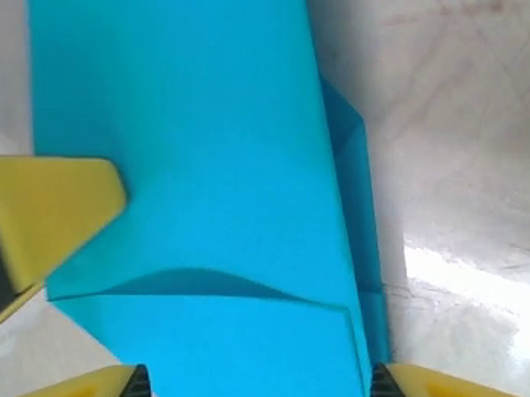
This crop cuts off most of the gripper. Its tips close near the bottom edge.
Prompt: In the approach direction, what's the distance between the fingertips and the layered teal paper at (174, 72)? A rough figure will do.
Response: roughly 3 inches

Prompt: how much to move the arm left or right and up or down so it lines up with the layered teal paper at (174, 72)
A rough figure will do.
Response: 1 inch to the left, 1 inch up

